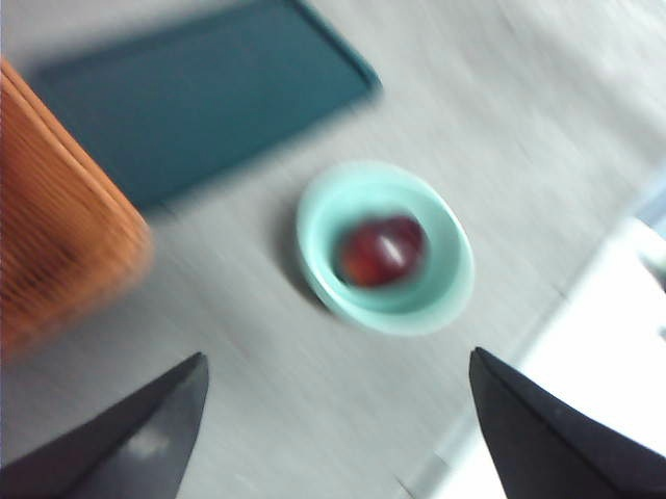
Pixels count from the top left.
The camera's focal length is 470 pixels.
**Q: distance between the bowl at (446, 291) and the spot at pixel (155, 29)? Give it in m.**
0.321 m

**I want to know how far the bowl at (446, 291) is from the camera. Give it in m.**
0.322 m

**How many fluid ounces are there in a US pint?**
There are 16 US fluid ounces in a US pint.

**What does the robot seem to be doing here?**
The gripper seems to be open above the table, perhaps about to pick up or place something, though the photo alone doesn't make the task certain.

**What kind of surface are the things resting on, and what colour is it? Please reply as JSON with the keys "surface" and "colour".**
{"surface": "flat tabletop", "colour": "grey"}

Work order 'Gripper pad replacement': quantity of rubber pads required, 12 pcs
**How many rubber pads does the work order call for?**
The work order calls for 12 pcs of rubber pads.

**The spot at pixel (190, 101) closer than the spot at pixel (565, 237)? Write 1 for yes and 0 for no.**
1

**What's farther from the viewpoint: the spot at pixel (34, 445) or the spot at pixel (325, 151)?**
the spot at pixel (325, 151)

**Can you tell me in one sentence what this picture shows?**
A blurry view from above shows a dark red, rounded object in a pale mint-green bowl, with an orange-brown container and a dark teal tray-like item nearby and two dark gripper fingers at the bottom edge.

